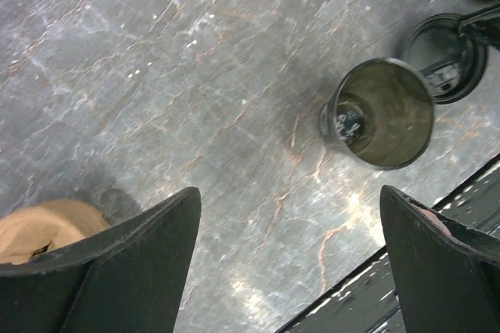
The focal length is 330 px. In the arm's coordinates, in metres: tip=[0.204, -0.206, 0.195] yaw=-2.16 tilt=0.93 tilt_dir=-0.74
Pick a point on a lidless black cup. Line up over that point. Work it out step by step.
Lidless black cup: pixel (378, 113)
Going straight down, the gripper lands at: (256, 177)
Gap right in the image ≈ 0.123 m
Gap up in the image ≈ 0.064 m
Image right, in the arm's axes = (cos(yaw), sin(yaw)) = (cos(-2.16), sin(-2.16)) = (-0.556, -0.831)
Image up, in the arm's axes = (-sin(yaw), cos(yaw)) = (0.831, -0.556)
Move = gap right * image right + gap up * image up = 0.123 * (-0.556, -0.831) + 0.064 * (0.831, -0.556) = (-0.015, -0.138) m
Goal = tip + move = (0.204, -0.206) + (-0.015, -0.138) = (0.189, -0.344) m
Distance to move = sqrt((-0.015)^2 + (-0.138)^2) = 0.139 m
Lined up already (within 0.02 m)? 0.139 >= 0.02, so no
